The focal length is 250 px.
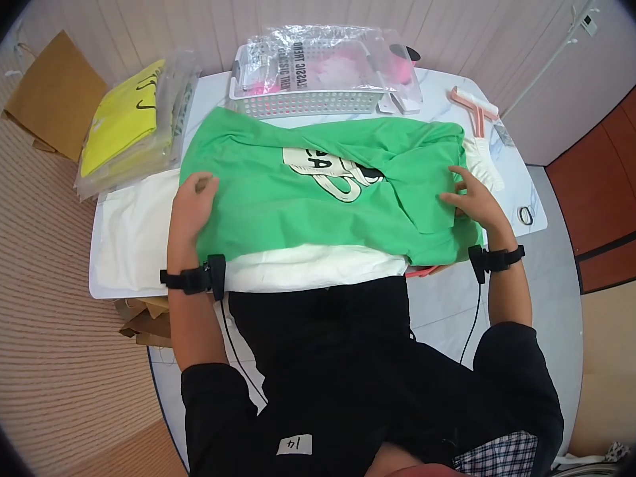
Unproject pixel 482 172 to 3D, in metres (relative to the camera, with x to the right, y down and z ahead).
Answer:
(0.384, -0.154, 0.465)

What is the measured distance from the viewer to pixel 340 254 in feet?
1.311

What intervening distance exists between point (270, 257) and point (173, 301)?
17.3cm

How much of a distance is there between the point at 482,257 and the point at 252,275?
0.398 meters

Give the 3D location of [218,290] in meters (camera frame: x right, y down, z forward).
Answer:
(-0.153, 0.080, 0.348)

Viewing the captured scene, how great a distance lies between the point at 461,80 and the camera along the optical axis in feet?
2.028

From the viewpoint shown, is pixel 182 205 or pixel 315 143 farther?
pixel 315 143

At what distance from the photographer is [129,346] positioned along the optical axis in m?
0.795

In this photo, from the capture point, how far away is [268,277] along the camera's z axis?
1.238 feet

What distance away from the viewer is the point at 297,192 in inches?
16.26

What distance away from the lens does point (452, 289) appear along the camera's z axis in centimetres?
112.4

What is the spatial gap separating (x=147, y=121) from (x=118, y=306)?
2.752 feet

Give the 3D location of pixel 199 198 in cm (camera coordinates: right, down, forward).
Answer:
(-17.6, -5.8, 33.1)

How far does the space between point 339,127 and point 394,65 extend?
0.791 ft

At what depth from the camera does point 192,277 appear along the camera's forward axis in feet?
0.999

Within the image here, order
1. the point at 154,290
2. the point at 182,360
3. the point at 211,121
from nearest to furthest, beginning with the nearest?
the point at 182,360
the point at 154,290
the point at 211,121

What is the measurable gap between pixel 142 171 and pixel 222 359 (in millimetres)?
393

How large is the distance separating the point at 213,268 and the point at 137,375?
1007 millimetres

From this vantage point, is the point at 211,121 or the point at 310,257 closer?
the point at 310,257

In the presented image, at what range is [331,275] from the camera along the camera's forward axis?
0.389 metres

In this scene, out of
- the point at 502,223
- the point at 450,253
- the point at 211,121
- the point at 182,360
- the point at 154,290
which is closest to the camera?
the point at 182,360

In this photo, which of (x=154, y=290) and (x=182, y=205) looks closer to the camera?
(x=182, y=205)

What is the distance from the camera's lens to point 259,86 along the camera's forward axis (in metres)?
0.500
